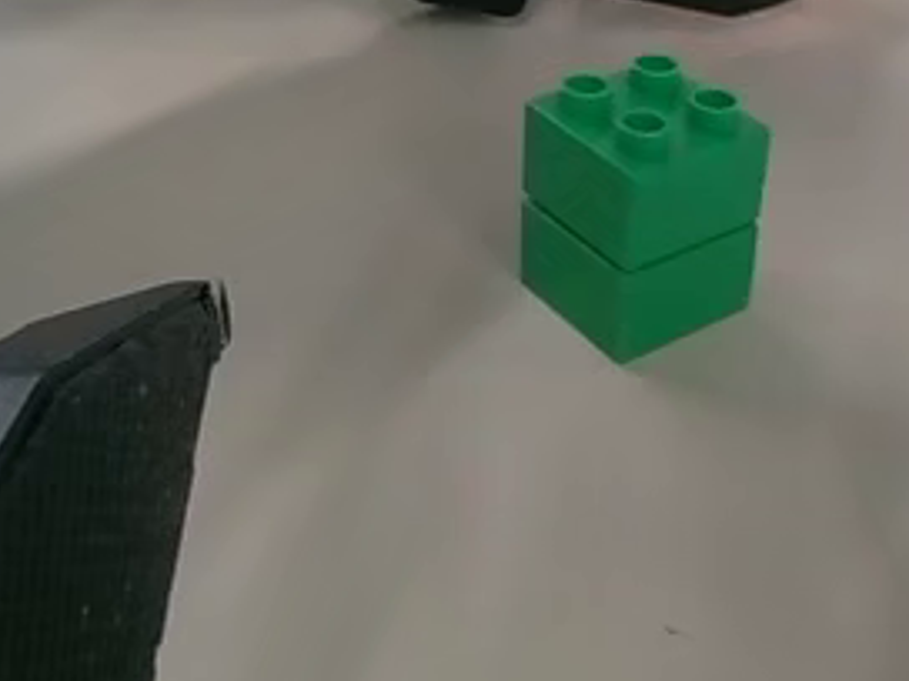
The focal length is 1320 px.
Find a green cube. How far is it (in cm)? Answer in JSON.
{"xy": [646, 158], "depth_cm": 22.4}
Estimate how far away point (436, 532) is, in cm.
20.2
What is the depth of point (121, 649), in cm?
8.1
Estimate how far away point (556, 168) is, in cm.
23.7
